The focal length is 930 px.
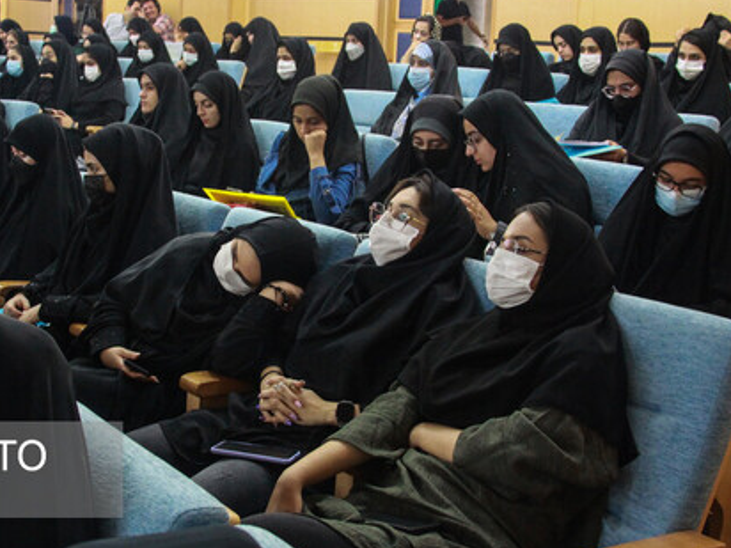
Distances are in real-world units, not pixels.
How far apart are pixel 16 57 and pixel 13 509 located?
6.78m

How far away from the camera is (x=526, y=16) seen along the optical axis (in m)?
8.10

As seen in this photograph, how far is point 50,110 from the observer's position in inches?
225

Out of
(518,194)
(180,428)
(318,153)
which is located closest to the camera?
(180,428)

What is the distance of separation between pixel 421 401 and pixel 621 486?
430 mm

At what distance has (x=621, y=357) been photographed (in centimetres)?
179

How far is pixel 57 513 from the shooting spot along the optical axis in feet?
3.82

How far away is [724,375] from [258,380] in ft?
3.93

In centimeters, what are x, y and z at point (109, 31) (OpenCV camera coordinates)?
(-257, -244, 910)

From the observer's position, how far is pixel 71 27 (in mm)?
9851

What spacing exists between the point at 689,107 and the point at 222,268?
121 inches

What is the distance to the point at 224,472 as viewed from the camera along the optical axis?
200cm

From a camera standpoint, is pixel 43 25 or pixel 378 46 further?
pixel 43 25

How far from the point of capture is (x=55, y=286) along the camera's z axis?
3.21 m

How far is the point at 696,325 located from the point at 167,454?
1.23 metres

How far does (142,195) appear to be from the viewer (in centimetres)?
312

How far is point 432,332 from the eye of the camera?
2.10 meters

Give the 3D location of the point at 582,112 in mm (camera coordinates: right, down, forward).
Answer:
(985, -736, 4299)

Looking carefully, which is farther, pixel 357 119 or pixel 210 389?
pixel 357 119

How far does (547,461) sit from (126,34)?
328 inches

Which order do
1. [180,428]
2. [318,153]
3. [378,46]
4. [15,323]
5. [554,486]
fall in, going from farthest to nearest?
[378,46] > [318,153] > [180,428] > [554,486] > [15,323]

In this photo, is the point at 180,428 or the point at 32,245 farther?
the point at 32,245

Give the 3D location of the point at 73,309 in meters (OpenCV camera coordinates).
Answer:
(-0.94, 0.11, 2.93)
